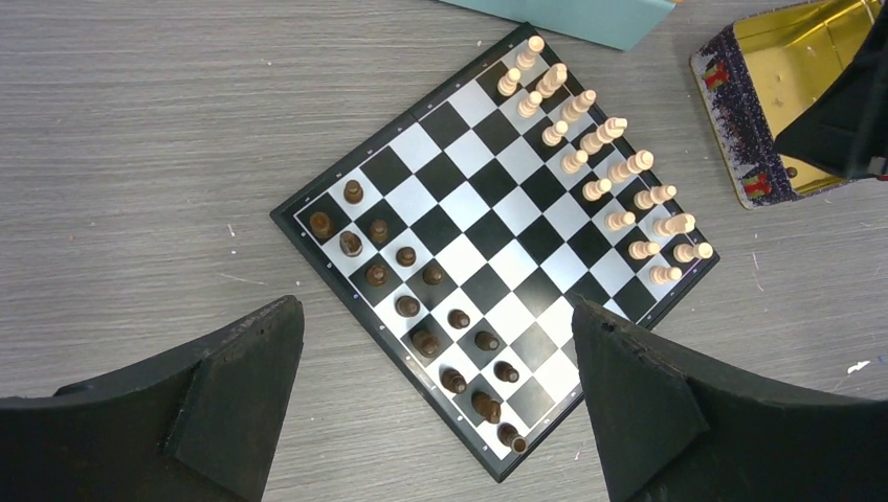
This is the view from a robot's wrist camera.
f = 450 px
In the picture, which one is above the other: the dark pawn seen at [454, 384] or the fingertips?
In the picture, the fingertips are above the dark pawn seen at [454, 384].
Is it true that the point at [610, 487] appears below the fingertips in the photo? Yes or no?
Yes.
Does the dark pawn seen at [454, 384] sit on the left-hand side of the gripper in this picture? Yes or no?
no
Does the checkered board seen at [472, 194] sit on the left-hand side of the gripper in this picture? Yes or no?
no
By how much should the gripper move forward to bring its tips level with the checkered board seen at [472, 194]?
It's 0.199 m.
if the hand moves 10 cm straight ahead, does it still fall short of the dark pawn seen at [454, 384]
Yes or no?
no
